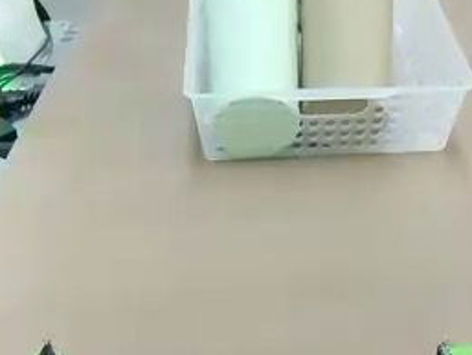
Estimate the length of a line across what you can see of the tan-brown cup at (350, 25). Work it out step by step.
Physical size ≈ 7.4 cm
Edges: (302, 25), (392, 25)
Size in pixels = 392 - 302 = 90 px
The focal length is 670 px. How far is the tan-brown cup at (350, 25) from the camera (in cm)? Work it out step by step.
Distance = focal length × physical size / size in pixels = 670 × 7.4 / 90 = 55.1 cm
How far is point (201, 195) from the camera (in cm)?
48.5
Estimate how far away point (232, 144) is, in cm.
50.4
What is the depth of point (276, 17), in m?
0.519
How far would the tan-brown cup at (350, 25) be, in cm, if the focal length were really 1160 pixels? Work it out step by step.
Distance = focal length × physical size / size in pixels = 1160 × 7.4 / 90 = 95.4 cm
